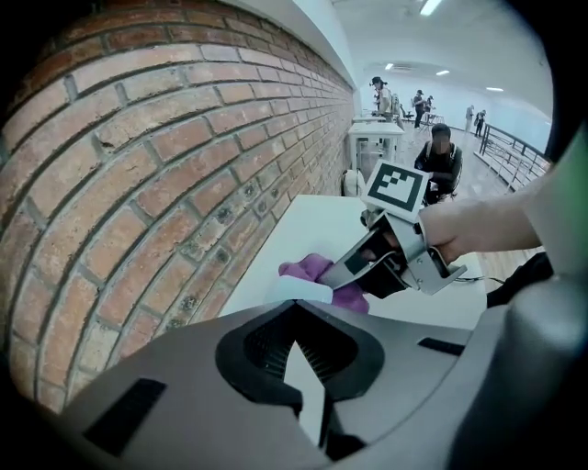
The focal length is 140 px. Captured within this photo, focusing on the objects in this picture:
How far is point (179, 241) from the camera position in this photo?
0.206 metres

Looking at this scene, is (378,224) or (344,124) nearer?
(378,224)

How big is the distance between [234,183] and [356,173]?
1508 mm

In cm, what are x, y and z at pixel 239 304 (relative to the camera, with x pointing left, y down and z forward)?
(13.2, 17.2, 30.5)

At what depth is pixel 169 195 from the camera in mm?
179

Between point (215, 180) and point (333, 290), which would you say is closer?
point (333, 290)

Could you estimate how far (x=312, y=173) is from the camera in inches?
27.54

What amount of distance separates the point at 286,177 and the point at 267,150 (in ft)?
0.424

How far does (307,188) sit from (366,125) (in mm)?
2056

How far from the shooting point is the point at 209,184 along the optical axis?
24.2 cm

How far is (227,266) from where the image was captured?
0.307 metres

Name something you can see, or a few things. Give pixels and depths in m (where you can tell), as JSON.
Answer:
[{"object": "fan", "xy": [299, 290]}, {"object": "cloth", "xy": [308, 268], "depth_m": 0.198}]

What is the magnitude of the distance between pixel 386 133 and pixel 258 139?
187.2 cm

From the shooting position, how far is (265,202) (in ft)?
1.310

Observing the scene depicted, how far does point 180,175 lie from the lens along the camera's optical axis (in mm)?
189

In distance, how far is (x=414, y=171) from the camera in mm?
121

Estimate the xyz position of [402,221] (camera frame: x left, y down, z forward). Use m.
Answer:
(-0.111, -0.012, 0.120)

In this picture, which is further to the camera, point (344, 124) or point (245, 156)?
point (344, 124)
